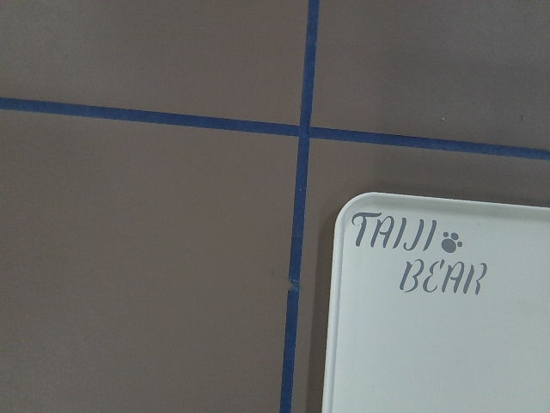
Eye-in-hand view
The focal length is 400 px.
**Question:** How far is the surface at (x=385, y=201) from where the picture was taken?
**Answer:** approx. 35.7 centimeters

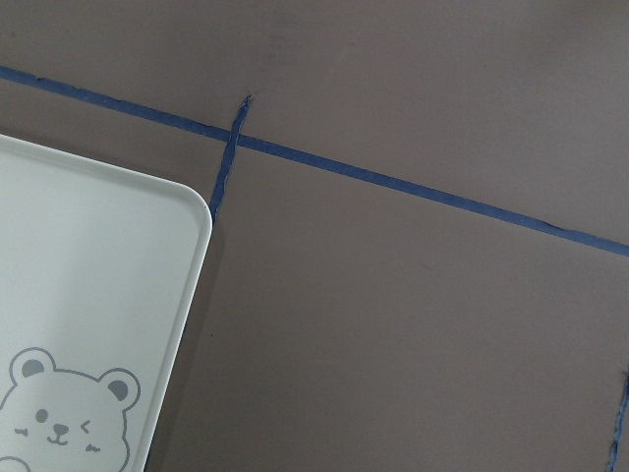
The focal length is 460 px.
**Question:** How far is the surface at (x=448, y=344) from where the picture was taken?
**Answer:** approx. 39.9 centimeters

